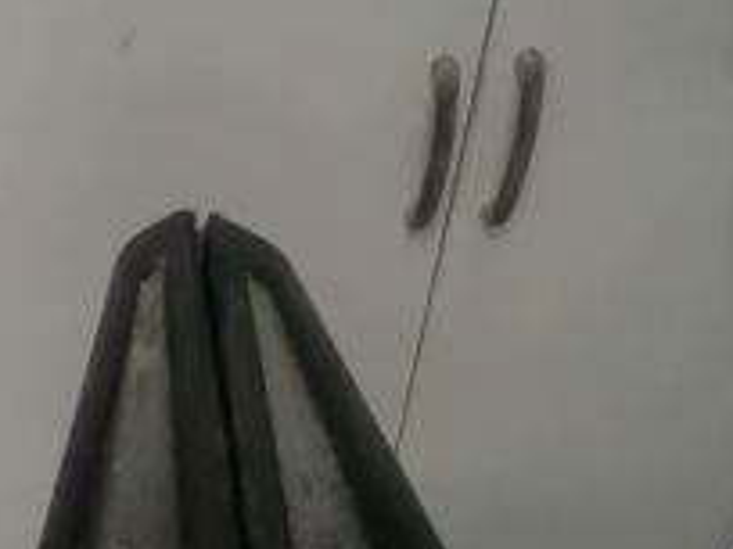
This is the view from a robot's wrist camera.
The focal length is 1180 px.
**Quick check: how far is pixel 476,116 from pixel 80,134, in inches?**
6.8 in or so.

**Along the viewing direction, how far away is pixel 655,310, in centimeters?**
Roughly 65.0 cm.

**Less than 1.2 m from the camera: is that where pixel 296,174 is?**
yes

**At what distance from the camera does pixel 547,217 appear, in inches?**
About 23.2 in from the camera.

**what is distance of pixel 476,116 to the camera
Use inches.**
Pixel 476,116 sits about 21.1 in away.

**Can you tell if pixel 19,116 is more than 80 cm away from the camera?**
no

